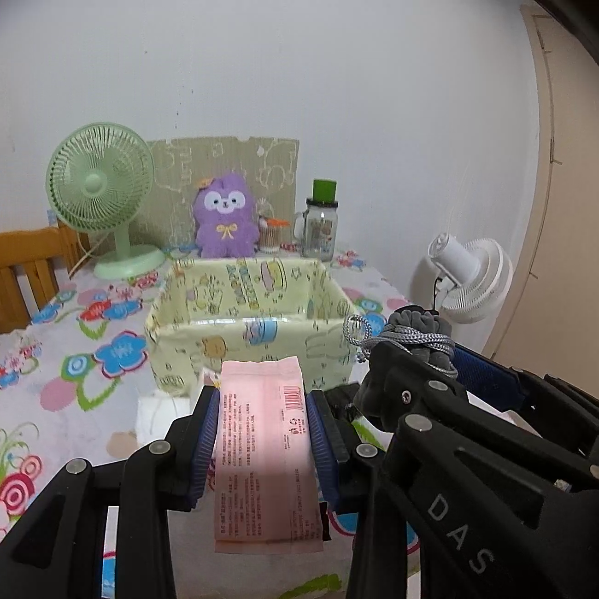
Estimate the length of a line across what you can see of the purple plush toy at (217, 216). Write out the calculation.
Real span ≈ 13.4 cm
Edge pixels: (194, 218), (254, 213)
Apparent span = √((254 − 194)² + (218 − 213)²) = 60 px
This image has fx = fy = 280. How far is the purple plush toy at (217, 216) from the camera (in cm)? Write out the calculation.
Distance from the camera = focal length × real span / apparent span = 280 × 13.4 / 60 = 62.5 cm
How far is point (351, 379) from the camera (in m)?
0.318
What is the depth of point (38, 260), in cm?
60.9
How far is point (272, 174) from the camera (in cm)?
64.0
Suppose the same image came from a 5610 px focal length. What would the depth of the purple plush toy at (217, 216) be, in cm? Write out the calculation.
Distance from the camera = focal length × real span / apparent span = 5610 × 13.4 / 60 = 1252.9 cm
